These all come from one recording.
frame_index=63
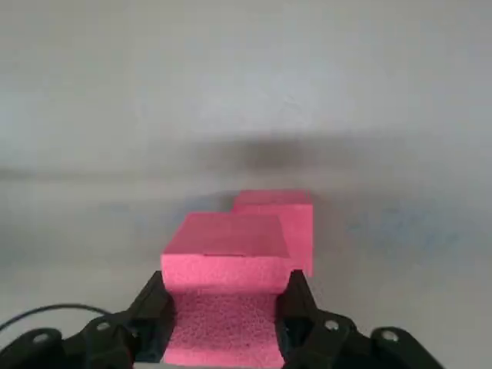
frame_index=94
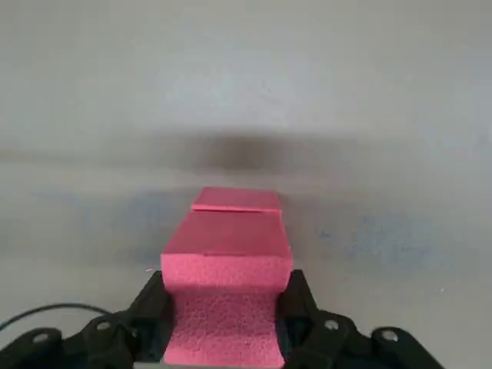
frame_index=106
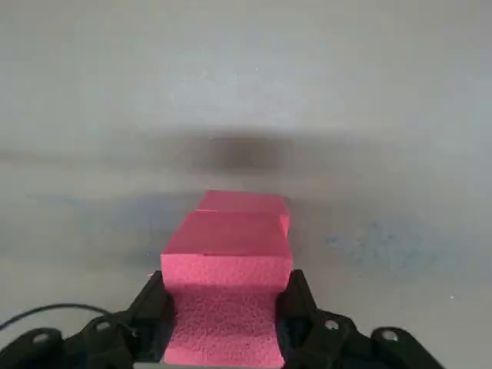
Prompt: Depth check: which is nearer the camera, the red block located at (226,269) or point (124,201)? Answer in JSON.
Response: {"value": "red block located at (226,269)"}

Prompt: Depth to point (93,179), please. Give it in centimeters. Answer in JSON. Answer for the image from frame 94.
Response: {"value_cm": 25}

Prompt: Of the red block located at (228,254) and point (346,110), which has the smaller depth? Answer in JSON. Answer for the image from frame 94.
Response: {"value": "red block located at (228,254)"}

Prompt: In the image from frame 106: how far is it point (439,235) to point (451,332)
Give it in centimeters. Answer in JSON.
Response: {"value_cm": 10}

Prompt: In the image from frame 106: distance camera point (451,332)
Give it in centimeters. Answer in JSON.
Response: {"value_cm": 28}

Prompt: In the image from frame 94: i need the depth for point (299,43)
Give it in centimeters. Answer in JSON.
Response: {"value_cm": 23}

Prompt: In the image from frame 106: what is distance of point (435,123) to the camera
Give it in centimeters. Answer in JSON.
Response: {"value_cm": 24}

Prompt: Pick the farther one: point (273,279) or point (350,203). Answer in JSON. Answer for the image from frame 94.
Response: {"value": "point (350,203)"}

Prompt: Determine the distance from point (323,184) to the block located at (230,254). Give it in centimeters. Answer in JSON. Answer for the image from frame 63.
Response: {"value_cm": 18}

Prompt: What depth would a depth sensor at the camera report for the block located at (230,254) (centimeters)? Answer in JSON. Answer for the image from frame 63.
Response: {"value_cm": 12}

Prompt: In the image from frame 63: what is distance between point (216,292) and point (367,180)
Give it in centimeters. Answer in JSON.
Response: {"value_cm": 20}

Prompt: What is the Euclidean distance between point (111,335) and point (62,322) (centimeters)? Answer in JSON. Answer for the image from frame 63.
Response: {"value_cm": 31}

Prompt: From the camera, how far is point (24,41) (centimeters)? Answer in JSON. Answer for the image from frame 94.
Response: {"value_cm": 23}

